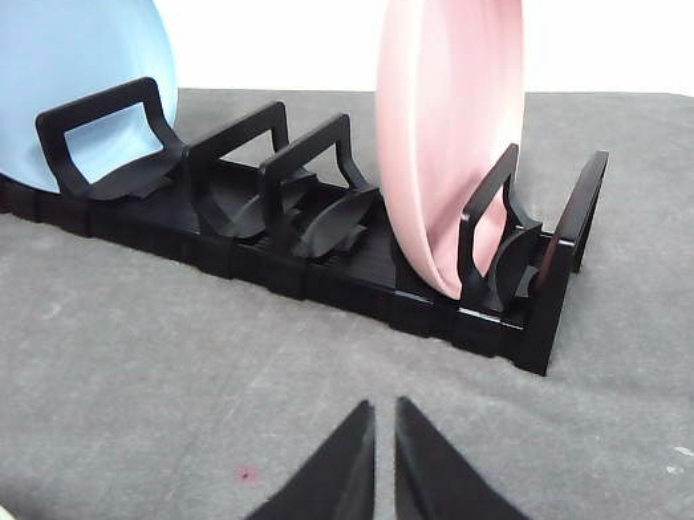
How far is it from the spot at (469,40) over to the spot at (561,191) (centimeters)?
18.6 cm.
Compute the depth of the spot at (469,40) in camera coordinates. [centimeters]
34.4 cm.
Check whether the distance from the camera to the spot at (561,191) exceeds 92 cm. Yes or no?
No.
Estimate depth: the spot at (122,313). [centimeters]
34.4 cm.
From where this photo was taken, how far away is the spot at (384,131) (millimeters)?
246 mm.
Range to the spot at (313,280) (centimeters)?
34.5 cm.
